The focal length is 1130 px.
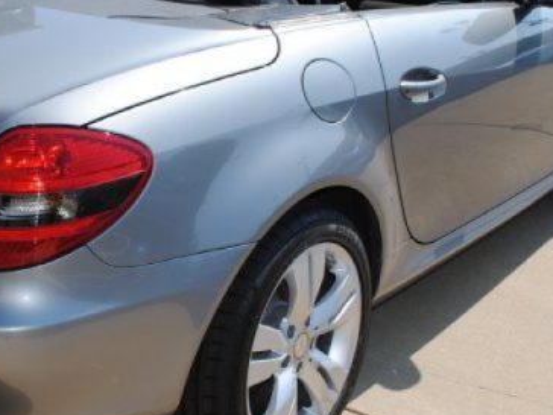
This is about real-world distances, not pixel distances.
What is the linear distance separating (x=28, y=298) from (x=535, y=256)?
2.84m

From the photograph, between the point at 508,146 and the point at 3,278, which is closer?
the point at 3,278

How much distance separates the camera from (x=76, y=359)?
2.35 m

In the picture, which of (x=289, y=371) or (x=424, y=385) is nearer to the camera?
(x=289, y=371)

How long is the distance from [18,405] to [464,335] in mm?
1999

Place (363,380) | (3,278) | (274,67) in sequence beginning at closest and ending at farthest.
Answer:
(3,278)
(274,67)
(363,380)

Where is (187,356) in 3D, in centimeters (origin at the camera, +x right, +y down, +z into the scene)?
(-20, 34, 256)

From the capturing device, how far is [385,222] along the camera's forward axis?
324 centimetres

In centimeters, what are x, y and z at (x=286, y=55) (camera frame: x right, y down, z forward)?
(2, -38, 287)

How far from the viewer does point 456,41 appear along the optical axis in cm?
358

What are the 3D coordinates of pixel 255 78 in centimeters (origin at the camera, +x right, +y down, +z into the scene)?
(-5, -31, 275)

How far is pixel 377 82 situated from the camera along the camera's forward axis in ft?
10.3

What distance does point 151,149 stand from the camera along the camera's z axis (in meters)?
2.44

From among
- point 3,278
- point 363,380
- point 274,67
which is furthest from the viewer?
point 363,380

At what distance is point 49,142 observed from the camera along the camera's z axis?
2.32 m

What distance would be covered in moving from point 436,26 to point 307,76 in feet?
2.53

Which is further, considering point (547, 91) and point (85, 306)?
point (547, 91)

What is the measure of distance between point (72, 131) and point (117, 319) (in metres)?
0.41

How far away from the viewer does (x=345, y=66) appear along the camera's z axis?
304cm

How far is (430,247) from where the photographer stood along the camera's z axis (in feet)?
11.7

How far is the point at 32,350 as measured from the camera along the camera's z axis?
2282 millimetres

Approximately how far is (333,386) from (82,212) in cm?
109

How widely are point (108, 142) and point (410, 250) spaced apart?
4.39 ft
